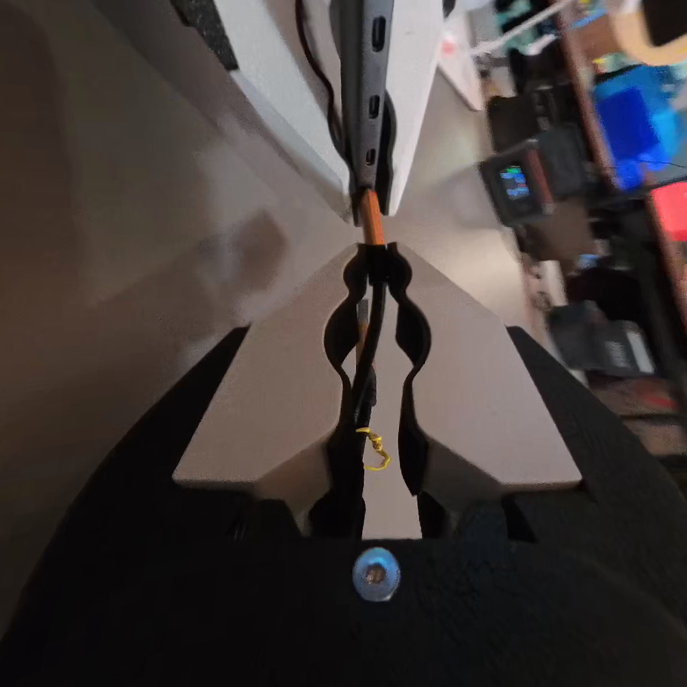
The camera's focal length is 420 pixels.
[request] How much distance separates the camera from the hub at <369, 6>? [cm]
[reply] 8.5
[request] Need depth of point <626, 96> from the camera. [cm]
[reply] 141.1
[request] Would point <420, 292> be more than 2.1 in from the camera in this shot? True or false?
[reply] true
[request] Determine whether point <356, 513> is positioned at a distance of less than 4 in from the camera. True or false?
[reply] false
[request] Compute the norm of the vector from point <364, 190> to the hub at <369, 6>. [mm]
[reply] 57
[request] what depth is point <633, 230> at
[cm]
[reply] 139.1
